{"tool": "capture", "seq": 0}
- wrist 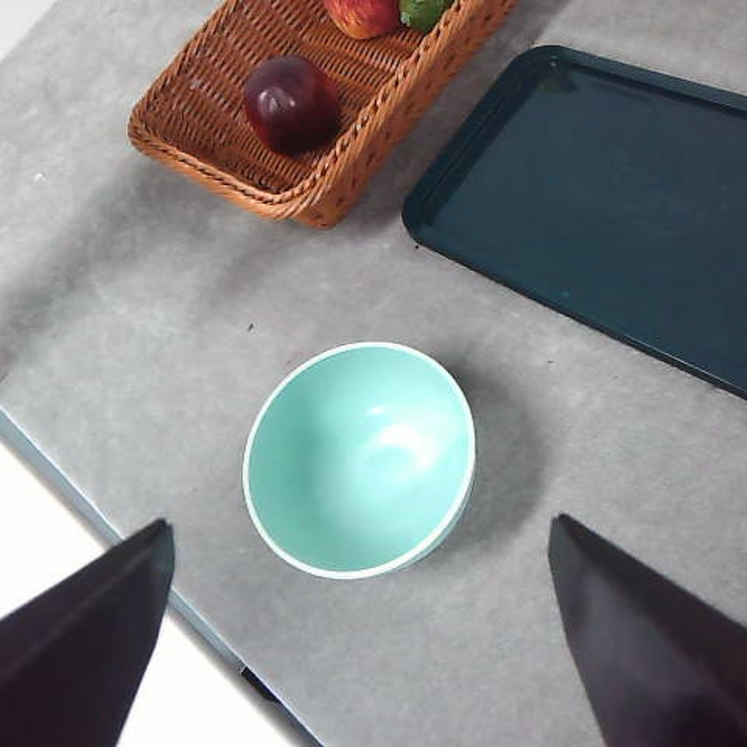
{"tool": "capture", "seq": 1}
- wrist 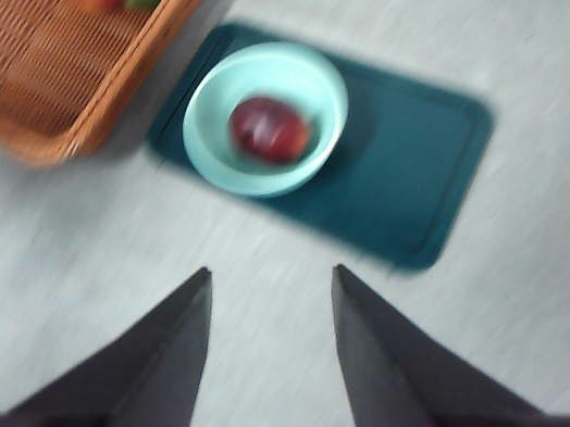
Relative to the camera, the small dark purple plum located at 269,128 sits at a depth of 14.5 inches.
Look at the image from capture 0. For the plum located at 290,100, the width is 2.4 inches.
